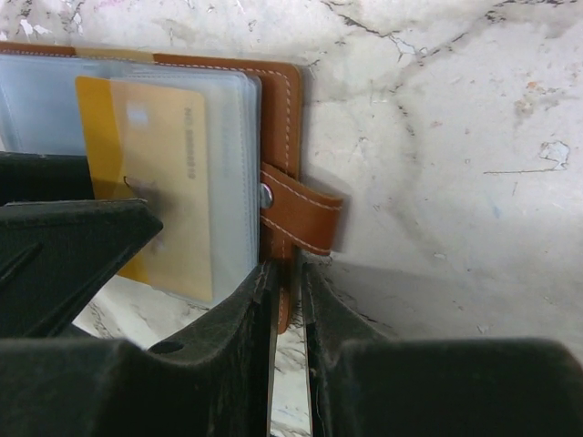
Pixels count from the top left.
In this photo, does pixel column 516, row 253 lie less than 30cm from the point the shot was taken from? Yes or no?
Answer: Yes
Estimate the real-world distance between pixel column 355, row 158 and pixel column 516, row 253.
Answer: 5.6cm
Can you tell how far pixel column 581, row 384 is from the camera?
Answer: 3.1cm
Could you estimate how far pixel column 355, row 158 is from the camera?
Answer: 12.7cm
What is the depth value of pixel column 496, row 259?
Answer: 11.7cm
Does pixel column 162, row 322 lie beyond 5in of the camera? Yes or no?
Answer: Yes
